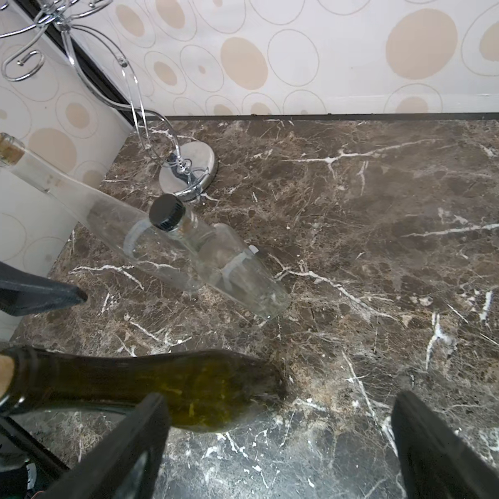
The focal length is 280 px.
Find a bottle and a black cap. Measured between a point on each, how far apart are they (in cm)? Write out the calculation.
Bottle: at (230, 267), depth ≈ 29.1 cm
Black cap: at (166, 212), depth ≈ 22.7 cm
Gap in the image plane ≈ 6.1 cm
Depth gap = 29.1 - 22.7 = 6.4 cm
Straight-line distance = √(gap in the image plane² + depth gap²) = √(6.1² + 6.4²) = 8.8 cm
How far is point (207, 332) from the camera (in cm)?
47.3
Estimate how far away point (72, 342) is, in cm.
56.0
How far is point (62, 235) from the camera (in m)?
0.739
